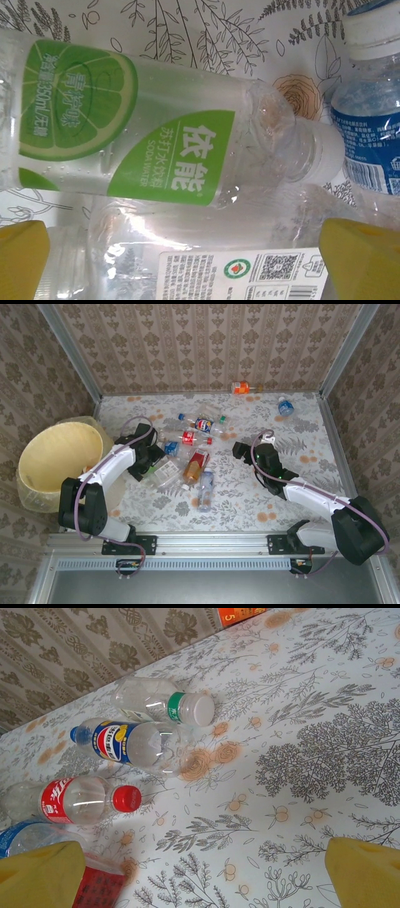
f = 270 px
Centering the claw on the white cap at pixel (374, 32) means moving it 3.3 inches to the right and 2.3 inches up.
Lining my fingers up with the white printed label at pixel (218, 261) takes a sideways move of 0.6 inches to the right.
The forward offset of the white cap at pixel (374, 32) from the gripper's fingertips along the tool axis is 2.2 inches.
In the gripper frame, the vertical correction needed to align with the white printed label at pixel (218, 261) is 1.3 inches down.
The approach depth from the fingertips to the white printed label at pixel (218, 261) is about 0.6 inches.
